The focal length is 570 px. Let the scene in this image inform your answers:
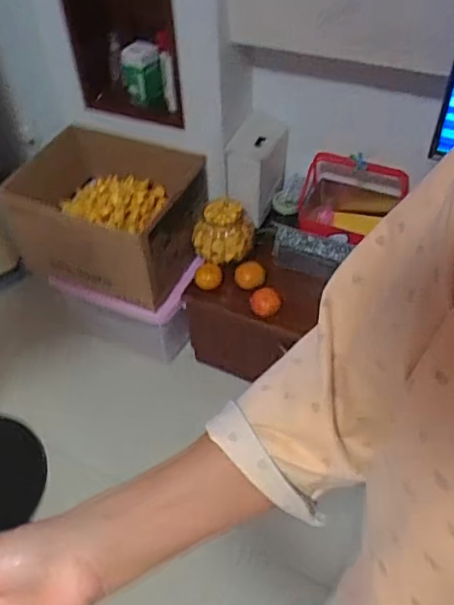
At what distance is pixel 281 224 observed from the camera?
4.752 ft

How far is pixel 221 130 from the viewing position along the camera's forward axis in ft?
5.198

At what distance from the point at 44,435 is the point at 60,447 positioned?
52 millimetres

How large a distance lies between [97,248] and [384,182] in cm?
71.2

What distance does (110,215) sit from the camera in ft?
4.497

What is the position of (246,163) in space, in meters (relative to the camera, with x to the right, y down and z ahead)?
(0.049, -0.353, 1.424)

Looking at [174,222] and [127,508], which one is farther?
[174,222]

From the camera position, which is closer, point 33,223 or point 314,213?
point 33,223

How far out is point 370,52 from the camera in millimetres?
1137

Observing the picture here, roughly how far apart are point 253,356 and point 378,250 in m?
1.098

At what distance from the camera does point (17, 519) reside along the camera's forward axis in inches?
54.50

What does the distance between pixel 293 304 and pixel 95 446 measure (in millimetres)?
675

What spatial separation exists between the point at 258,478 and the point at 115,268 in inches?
41.70

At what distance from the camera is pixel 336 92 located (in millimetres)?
1435

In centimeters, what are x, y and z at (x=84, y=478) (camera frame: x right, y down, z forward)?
(-37.7, 46.6, 150.3)

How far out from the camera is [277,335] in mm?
1324

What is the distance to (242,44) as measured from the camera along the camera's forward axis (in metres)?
1.224

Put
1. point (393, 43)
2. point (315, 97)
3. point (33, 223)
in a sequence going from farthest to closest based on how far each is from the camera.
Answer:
1. point (315, 97)
2. point (33, 223)
3. point (393, 43)

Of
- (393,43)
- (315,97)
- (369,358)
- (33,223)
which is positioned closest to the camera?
(369,358)

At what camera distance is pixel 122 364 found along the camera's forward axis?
5.346 feet

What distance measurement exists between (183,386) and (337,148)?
825mm

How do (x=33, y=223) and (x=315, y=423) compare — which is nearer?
(x=315, y=423)

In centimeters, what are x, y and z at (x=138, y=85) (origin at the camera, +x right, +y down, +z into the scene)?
(-21.9, -53.7, 136.4)
